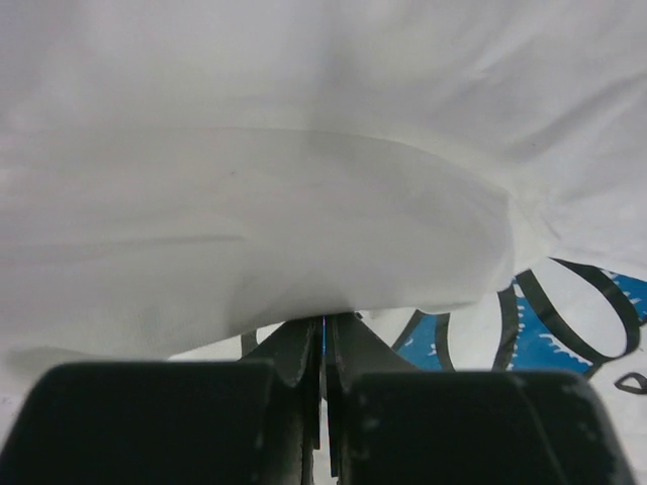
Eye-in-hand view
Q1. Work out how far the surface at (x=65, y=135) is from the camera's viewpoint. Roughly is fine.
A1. 15cm or so.

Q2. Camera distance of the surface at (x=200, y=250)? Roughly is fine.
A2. Depth: 16cm.

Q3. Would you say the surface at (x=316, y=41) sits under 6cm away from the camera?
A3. no

